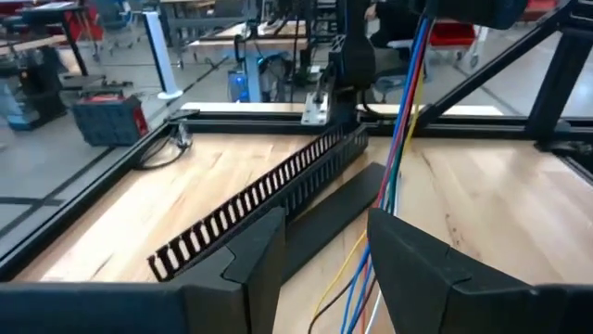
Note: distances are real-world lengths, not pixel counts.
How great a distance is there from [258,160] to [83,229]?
0.900ft

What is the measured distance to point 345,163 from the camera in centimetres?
49.0

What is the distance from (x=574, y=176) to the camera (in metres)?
0.454

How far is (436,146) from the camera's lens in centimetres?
55.1

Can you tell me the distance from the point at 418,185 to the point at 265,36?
1.852 meters

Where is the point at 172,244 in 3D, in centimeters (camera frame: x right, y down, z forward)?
(-12.4, 7.4, 29.6)

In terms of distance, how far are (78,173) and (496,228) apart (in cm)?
273.6

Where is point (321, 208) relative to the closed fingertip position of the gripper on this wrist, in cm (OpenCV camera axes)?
(2.1, 3.3, 29.5)

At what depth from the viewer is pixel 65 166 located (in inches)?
94.48

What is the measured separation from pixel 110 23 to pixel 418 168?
514.1 cm

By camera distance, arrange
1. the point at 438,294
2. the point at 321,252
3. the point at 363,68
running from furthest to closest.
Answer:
the point at 363,68, the point at 321,252, the point at 438,294

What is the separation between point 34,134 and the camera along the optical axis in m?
2.956

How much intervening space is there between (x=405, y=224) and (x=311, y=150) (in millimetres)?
405

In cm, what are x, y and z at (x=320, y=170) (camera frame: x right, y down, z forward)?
(3.1, 0.1, 42.7)

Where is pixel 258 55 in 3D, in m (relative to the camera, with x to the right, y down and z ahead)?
(-0.275, -0.777, 2.035)

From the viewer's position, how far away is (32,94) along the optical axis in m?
3.157

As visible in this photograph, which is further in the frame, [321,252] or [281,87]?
[281,87]

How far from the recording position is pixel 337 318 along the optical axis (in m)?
0.283

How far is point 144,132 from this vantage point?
2.595 meters

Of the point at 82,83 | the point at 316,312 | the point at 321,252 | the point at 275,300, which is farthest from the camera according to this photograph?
the point at 82,83

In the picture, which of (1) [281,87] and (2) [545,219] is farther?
(1) [281,87]

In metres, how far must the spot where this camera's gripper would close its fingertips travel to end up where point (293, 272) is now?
0.235

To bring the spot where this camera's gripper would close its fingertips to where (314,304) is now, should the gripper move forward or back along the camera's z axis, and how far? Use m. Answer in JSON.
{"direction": "forward", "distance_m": 0.186}

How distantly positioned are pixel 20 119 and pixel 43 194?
1.592 metres

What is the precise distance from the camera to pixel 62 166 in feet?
7.882

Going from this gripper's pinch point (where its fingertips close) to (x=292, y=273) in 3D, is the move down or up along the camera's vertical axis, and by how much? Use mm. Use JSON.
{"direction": "down", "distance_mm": 92}

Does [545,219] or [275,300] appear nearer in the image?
[275,300]
